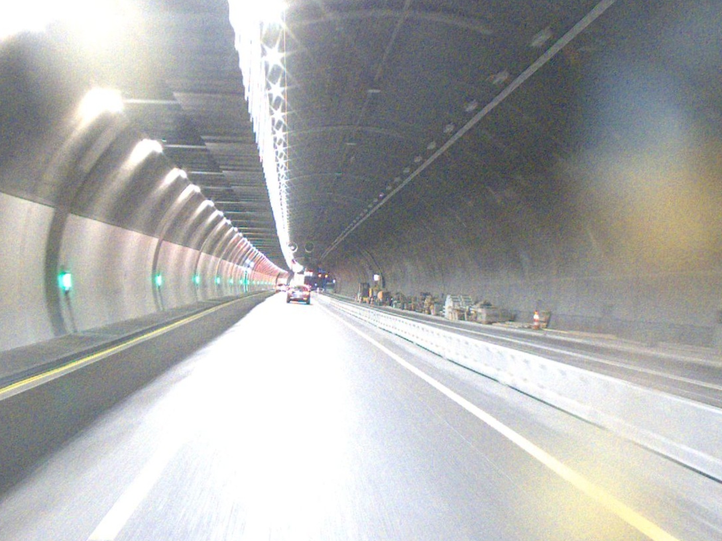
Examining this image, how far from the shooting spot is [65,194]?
2579 cm

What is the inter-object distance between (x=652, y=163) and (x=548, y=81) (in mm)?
3544

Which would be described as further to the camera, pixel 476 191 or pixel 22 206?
pixel 476 191

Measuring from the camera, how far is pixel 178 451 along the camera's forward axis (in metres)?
9.63

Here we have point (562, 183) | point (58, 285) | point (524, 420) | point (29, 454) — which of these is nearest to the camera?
point (29, 454)

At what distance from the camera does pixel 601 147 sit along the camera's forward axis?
31.6 meters

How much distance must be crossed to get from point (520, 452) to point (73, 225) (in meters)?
20.4

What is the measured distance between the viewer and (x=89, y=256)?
31.0 m

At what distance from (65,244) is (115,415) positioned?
1633cm

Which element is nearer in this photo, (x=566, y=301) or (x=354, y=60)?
(x=354, y=60)

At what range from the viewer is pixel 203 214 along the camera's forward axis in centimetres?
5575

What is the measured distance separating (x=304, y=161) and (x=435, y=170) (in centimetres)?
961

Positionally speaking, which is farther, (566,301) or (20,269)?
(566,301)

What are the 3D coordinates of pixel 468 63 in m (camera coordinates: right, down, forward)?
(3.13, -5.80, 31.58)

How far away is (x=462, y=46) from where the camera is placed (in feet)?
98.4

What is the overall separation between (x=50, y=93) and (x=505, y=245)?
35.7 metres

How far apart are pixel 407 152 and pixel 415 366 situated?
32.4 meters

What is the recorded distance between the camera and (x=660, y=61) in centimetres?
2376

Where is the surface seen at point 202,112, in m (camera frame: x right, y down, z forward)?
(-3.76, -3.59, 25.32)

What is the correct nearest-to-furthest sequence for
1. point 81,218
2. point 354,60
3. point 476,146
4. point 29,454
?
point 29,454
point 81,218
point 354,60
point 476,146

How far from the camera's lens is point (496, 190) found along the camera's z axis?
4676 cm

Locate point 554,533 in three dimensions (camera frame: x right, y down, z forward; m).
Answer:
(1.19, 1.54, 6.61)

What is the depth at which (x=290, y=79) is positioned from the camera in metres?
34.5
